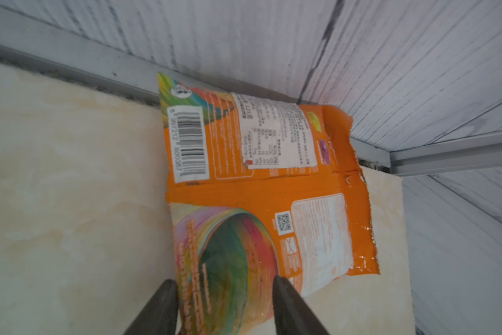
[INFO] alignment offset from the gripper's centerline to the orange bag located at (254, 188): Right 1 cm and up 3 cm.
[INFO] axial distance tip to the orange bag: 3 cm.
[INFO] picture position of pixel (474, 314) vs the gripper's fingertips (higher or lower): Lower.
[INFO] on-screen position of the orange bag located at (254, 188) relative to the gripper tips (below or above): Above.
